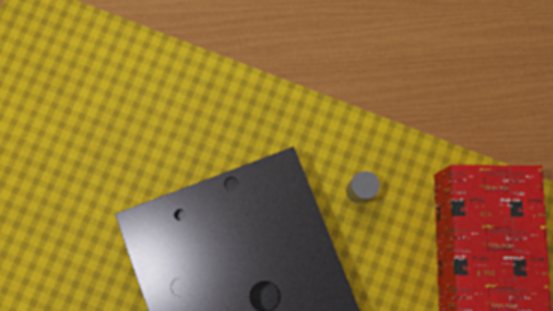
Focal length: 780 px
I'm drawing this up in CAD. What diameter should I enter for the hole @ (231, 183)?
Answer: 1.4 centimeters
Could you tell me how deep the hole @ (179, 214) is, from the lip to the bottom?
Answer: 1.7 centimeters
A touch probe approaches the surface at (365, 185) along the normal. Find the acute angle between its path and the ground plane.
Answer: 90°
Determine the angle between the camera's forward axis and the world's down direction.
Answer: 10°
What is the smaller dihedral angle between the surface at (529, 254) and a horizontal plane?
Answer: 0°
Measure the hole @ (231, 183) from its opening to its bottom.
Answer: 0.8 centimeters
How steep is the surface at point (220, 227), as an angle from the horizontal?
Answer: 0°
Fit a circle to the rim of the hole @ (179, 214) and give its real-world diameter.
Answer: 1.1 centimeters
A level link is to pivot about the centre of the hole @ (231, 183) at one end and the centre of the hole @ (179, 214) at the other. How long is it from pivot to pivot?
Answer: 5.5 centimeters
